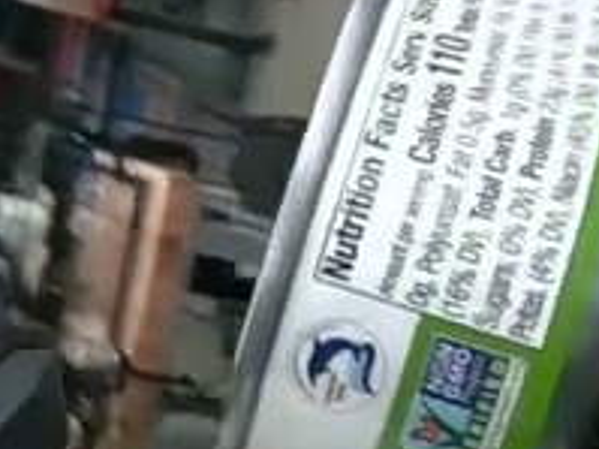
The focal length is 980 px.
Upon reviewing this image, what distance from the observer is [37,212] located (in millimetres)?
2208

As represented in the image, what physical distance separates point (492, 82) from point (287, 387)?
3.4 centimetres

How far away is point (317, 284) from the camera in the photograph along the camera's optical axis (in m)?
0.09

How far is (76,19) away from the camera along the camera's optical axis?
175.47 inches

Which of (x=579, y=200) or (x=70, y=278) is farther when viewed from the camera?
(x=70, y=278)

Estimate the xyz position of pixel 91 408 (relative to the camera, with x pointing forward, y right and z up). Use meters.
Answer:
(1.745, -0.377, -0.332)

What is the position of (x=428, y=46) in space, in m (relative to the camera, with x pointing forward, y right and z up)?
(0.094, 0.012, 0.017)

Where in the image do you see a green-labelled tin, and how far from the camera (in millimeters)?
[453, 272], 88 millimeters

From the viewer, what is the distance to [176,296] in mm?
1719

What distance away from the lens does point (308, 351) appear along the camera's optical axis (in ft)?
0.29

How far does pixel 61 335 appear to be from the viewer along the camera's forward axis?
7.093 feet

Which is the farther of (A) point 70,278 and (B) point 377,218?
(A) point 70,278

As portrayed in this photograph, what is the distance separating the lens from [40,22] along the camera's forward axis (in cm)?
442.4

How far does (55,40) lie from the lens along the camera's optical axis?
14.578ft

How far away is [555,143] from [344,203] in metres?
0.02

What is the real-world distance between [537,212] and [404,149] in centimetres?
1.3
